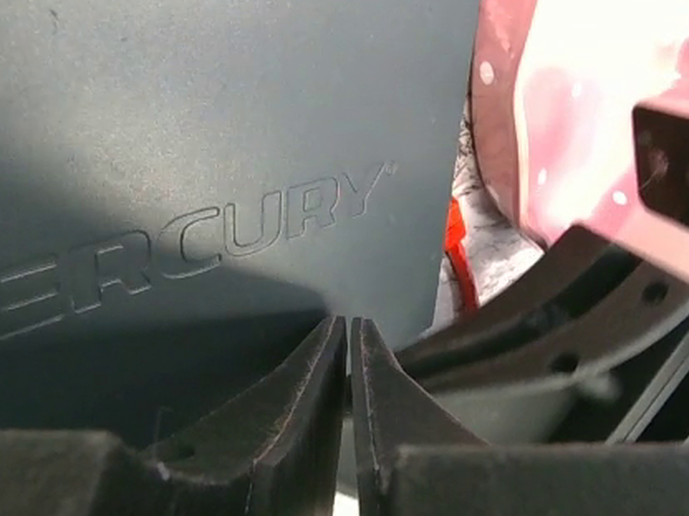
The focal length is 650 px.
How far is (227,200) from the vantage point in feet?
0.382

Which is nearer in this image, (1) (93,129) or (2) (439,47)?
(1) (93,129)

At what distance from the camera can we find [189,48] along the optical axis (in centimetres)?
10.0

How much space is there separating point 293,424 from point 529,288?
137 millimetres

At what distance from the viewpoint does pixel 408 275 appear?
0.169 meters

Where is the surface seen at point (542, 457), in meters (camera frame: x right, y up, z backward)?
(0.010, -0.010, -0.034)

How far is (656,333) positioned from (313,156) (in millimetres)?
108

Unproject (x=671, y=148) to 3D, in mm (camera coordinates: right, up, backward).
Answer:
(106, 36, -205)

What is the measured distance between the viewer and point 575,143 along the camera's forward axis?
0.840ft

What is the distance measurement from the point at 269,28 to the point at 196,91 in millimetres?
18

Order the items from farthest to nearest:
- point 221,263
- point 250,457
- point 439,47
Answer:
point 439,47, point 221,263, point 250,457

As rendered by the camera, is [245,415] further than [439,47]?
No

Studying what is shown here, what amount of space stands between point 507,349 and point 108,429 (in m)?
0.125

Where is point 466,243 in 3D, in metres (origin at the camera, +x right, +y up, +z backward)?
(0.045, 0.005, -0.238)

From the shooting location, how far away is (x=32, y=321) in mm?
96

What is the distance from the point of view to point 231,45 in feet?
0.346

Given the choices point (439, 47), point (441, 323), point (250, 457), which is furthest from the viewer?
point (441, 323)

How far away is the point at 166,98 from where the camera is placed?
0.329ft

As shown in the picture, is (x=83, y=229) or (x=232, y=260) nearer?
(x=83, y=229)

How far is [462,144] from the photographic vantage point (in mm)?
212

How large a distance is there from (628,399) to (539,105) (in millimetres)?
103

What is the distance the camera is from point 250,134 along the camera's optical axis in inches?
4.53
